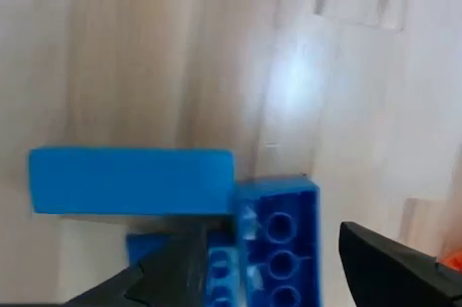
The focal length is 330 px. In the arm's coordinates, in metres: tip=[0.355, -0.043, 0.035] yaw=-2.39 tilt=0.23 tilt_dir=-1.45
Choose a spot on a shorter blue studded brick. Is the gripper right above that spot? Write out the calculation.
Shorter blue studded brick: at (275, 258)
Spot straight below the gripper: (269, 220)
Gap right in the picture ≈ 0.003 m
Gap up in the picture ≈ -0.016 m
Picture right, in the arm's axes = (cos(yaw), sin(yaw)) = (cos(-2.39), sin(-2.39)) = (-0.731, -0.683)
Picture up, in the arm's axes = (-sin(yaw), cos(yaw)) = (0.683, -0.731)
Move = gap right × picture right + gap up × picture up = 0.003 × (-0.731, -0.683) + (-0.016) × (0.683, -0.731) = (-0.013, 0.010) m
Target = tip + move = (0.355, -0.043) + (-0.013, 0.010) = (0.342, -0.033) m
Distance to move = √((-0.013)² + 0.010²) = 0.016 m
Lined up (within 0.02 m)? 0.016 < 0.02, so yes
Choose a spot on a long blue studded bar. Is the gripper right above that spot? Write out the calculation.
Long blue studded bar: at (129, 180)
Spot straight below the gripper: (269, 220)
Gap right in the picture ≈ -0.052 m
Gap up in the picture ≈ 0.015 m
Picture right, in the arm's axes = (cos(yaw), sin(yaw)) = (cos(-2.39), sin(-2.39)) = (-0.731, -0.683)
Picture up, in the arm's axes = (-sin(yaw), cos(yaw)) = (0.683, -0.731)
Move = gap right × picture right + gap up × picture up = -0.052 × (-0.731, -0.683) + 0.015 × (0.683, -0.731) = (0.048, 0.025) m
Target = tip + move = (0.355, -0.043) + (0.048, 0.025) = (0.403, -0.018) m
Distance to move = √(0.048² + 0.025²) = 0.054 m
Lined up (within 0.02 m)? 0.054 ≥ 0.02, so no
